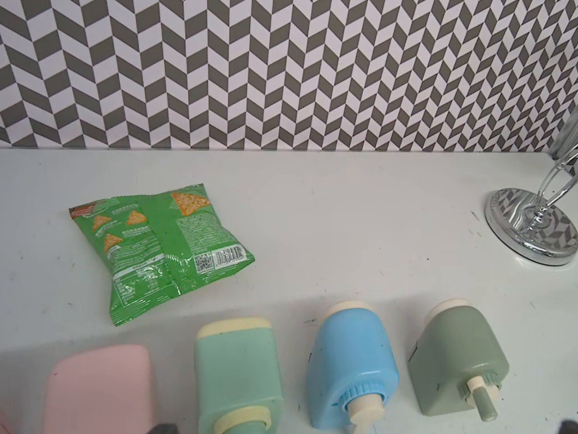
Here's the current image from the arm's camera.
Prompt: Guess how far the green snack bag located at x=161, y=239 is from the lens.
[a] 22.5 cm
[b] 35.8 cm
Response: b

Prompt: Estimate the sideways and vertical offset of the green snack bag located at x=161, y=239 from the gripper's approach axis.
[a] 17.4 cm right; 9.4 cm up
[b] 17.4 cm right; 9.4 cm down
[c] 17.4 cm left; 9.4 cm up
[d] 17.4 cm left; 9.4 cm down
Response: d

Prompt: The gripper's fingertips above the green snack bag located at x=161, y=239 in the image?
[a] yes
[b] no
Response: b

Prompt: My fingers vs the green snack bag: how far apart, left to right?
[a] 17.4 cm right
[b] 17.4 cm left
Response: b

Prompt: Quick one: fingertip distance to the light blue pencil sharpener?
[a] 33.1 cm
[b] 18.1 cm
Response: b

